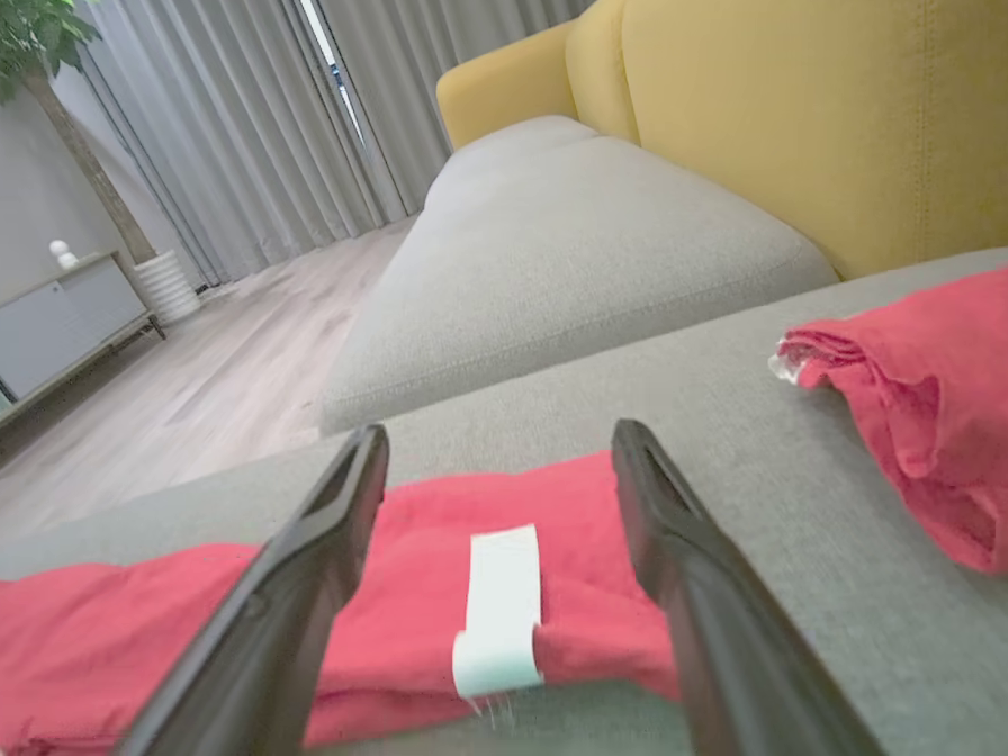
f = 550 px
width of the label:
2.5 cm.
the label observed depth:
18.5 cm.
